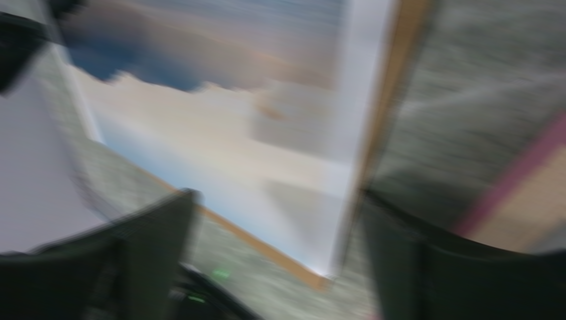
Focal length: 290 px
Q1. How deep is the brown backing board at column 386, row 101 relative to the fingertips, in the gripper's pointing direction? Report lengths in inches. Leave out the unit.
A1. 0.5

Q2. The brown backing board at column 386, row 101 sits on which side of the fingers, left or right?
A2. right

